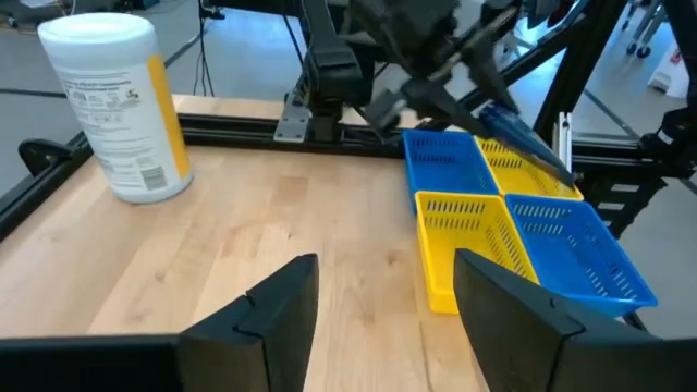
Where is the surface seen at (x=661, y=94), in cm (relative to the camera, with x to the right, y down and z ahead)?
(264.9, -90.2, 297.9)

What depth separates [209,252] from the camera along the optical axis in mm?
419

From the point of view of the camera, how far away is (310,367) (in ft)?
1.067

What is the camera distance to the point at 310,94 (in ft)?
1.767

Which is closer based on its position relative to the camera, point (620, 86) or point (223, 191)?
point (223, 191)

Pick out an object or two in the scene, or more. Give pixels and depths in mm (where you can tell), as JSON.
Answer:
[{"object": "four-part basket", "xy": [523, 222]}, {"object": "white-and-yellow canister", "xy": [114, 103], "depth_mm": 379}]

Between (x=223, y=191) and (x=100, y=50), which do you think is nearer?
(x=100, y=50)

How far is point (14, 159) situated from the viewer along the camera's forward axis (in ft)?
6.045

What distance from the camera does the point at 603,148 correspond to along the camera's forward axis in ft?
2.043

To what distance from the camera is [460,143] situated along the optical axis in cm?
56.3

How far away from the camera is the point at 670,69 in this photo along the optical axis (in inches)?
113.59

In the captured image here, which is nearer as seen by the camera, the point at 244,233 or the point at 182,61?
the point at 244,233

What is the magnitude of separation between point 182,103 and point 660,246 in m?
2.044

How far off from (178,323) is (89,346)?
36.2 cm

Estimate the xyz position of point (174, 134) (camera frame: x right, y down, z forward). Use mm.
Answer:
(-227, -84, 452)

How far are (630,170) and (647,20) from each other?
13.499ft

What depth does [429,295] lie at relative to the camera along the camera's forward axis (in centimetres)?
37.2

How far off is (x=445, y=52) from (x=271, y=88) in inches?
98.78
